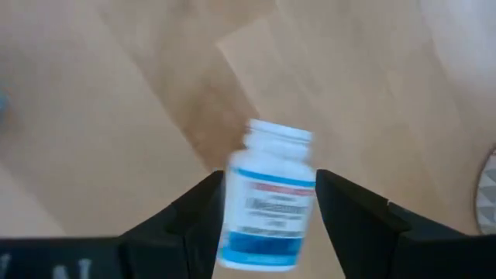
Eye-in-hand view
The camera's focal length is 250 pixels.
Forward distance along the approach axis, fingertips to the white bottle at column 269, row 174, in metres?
0.024
